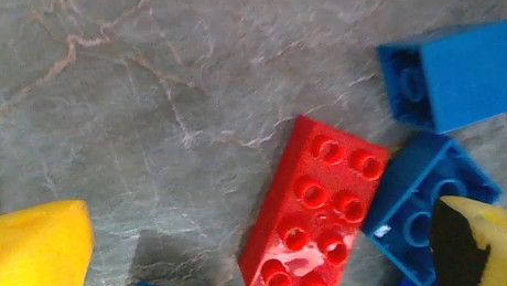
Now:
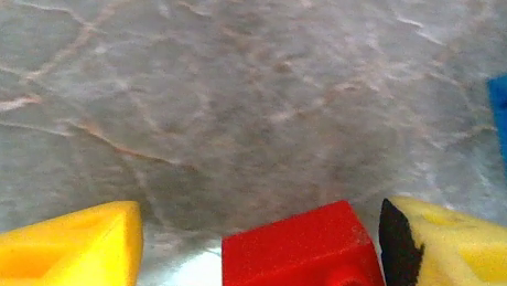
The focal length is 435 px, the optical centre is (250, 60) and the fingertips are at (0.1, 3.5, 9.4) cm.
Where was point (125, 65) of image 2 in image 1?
[165, 23]
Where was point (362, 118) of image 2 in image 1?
[304, 65]
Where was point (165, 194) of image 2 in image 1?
[184, 105]
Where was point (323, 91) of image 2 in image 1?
[282, 46]
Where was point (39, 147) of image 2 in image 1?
[107, 70]
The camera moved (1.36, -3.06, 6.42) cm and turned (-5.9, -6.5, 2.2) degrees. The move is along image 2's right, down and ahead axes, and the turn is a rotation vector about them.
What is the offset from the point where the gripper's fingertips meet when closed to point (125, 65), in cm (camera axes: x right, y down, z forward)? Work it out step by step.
Match in image 1: (165, 23)
Lens distortion: small
Corrected for the turn = (165, 23) rotated by (5.9, 6.5, -2.2) degrees = (212, -19)
Shift in x = 212 - 125 = 87 px
Pixels from centre = 212 - 250 = -38 px
Depth = (focal length * move right - pixels from centre * move ahead) / shift = (435 * 1.36 - (-38) * 6.42) / 87 = (591.6 - (-243.96)) / 87 = 835.56 / 87 = 9.6 cm
Right of the camera = (x - centre x) * depth / focal length = (125 - 250) * 9.6 / 435 = -2.8 cm
Down from the camera = (y - centre y) * depth / focal length = (65 - 60) * 9.6 / 435 = 0.1 cm
Offset = (right, down, depth) - fingertips = (-2.8, 0.1, 9.6) - (0.1, 3.5, 9.4) = (-2.9, -3.4, 0.2) cm
Between the fingers? no
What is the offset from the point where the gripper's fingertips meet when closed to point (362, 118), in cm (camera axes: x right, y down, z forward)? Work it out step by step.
Match in image 1: (304, 65)
Lens distortion: small
Corrected for the turn = (304, 65) rotated by (5.9, 6.5, -2.2) degrees = (355, 17)
Shift in y = 17 - 118 = -101 px
Pixels from centre = 17 - 60 = -43 px
Depth = (focal length * move down - pixels from centre * move ahead) / shift = (435 * (-3.06) - (-43) * 6.42) / (-101) = (-1331.1 - (-276.06)) / (-101) = -1055.04 / (-101) = 10.4 cm
Right of the camera = (x - centre x) * depth / focal length = (362 - 250) * 10.4 / 435 = 2.7 cm
Down from the camera = (y - centre y) * depth / focal length = (118 - 60) * 10.4 / 435 = 1.4 cm
Offset = (right, down, depth) - fingertips = (2.7, 1.4, 10.4) - (0.1, 3.5, 9.4) = (2.6, -2.1, 1.0) cm
Between the fingers? no
